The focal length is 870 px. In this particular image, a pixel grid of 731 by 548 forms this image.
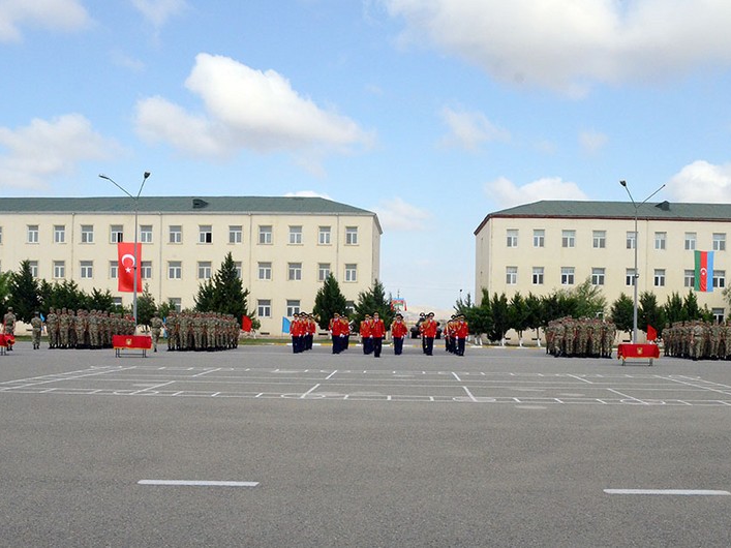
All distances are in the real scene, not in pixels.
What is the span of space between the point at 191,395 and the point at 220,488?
963 cm

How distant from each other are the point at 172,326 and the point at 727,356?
25.7 meters

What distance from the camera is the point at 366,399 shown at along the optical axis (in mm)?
16771

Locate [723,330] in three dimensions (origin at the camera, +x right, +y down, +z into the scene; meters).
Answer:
(16.42, 2.59, 39.34)

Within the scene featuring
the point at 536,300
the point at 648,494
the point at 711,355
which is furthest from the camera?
the point at 536,300

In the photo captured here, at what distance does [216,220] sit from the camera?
79.1 meters

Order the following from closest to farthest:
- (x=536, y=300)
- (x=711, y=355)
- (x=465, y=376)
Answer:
(x=465, y=376)
(x=711, y=355)
(x=536, y=300)

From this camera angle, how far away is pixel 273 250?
79.0 meters

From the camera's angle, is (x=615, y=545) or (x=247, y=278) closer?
(x=615, y=545)

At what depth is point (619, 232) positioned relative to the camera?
77.3 metres

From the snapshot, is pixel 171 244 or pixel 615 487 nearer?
pixel 615 487

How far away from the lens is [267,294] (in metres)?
78.9

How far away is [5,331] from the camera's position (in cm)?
4341

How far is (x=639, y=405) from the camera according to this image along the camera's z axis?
1626cm

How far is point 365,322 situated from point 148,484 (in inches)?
1267

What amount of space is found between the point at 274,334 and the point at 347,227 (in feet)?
38.4

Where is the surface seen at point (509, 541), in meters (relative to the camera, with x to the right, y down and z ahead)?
(1.02, 1.90, 6.14)

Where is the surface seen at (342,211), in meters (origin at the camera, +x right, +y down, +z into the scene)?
(-2.06, -5.67, 78.58)

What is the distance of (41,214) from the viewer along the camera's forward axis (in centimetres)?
8042

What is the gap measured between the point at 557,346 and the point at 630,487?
110 ft

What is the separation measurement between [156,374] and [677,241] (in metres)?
63.7

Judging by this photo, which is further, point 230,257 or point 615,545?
point 230,257

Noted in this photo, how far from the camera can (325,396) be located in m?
17.3
